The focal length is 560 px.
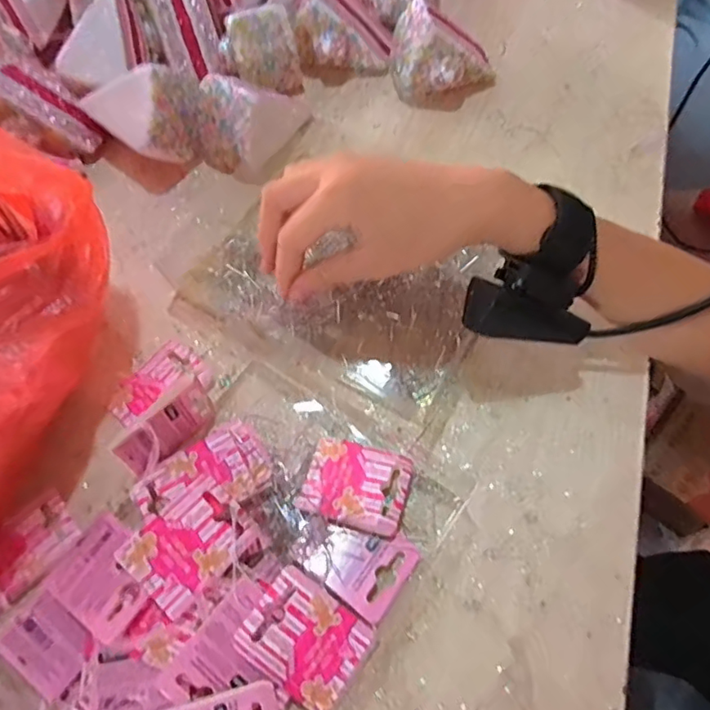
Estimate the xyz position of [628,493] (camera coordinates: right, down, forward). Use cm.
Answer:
(15.7, 7.8, 31.8)

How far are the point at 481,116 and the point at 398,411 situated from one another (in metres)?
0.285

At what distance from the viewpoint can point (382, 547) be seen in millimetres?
309

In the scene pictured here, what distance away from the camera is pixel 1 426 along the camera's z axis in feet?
0.976

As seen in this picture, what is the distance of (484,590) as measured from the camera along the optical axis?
302 mm

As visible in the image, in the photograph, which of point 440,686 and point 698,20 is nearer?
point 440,686

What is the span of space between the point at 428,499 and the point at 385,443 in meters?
0.041

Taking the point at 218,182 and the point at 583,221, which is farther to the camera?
the point at 218,182

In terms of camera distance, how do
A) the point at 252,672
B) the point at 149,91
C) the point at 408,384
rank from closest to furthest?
the point at 252,672 → the point at 408,384 → the point at 149,91

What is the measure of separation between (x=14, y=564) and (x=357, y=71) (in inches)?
17.74

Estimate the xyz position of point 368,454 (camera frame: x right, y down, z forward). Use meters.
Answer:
(0.009, 0.057, 0.327)

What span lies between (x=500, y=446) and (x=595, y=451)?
0.184 ft

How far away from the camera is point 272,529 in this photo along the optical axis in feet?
1.014

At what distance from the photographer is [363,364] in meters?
0.363

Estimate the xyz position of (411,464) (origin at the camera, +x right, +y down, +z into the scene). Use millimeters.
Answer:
(33, 62, 324)

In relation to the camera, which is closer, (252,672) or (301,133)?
(252,672)

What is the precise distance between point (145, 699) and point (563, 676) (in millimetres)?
201

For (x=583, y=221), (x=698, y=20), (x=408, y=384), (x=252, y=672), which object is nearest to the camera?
(x=252, y=672)

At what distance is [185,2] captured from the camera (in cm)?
47.6

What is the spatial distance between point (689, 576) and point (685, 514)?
1.973ft

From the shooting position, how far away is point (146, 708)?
0.896ft

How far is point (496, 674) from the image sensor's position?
286 millimetres

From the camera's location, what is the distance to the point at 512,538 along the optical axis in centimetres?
31.1
